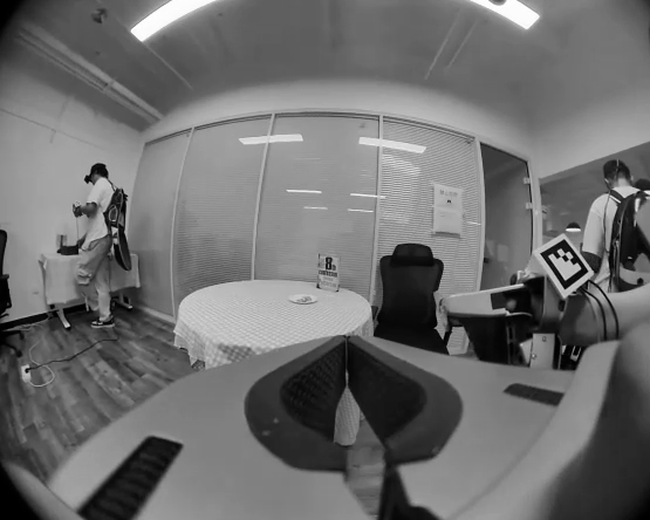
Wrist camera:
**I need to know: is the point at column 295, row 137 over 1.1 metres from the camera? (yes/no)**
Yes.

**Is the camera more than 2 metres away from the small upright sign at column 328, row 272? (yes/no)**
No.

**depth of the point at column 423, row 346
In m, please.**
1.05 metres.

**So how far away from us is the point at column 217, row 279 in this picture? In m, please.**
1.67 metres.

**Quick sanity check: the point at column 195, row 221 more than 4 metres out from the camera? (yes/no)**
No.

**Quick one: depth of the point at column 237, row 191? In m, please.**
1.59 metres.

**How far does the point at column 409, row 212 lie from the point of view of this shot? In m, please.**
1.44 metres.

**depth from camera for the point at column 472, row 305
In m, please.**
0.16 metres.

